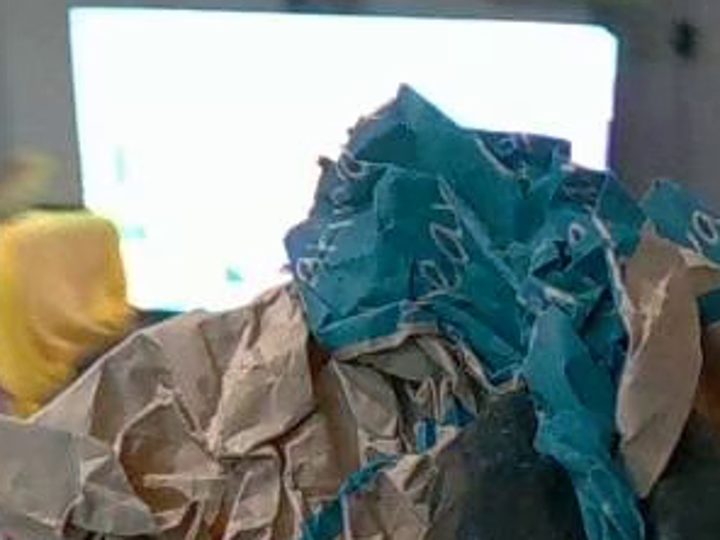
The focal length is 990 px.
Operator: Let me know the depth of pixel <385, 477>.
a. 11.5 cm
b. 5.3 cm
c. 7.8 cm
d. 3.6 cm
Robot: a.
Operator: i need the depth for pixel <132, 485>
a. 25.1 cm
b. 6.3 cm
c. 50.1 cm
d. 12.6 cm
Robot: d.
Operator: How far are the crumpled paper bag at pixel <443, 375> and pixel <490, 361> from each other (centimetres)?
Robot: 0.7 cm
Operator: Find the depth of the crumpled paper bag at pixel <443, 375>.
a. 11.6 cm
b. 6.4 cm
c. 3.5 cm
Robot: a.
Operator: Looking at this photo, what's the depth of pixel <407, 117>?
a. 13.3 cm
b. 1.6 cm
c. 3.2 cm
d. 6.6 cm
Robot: a.
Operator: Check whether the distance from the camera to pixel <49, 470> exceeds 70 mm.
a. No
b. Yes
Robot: b.
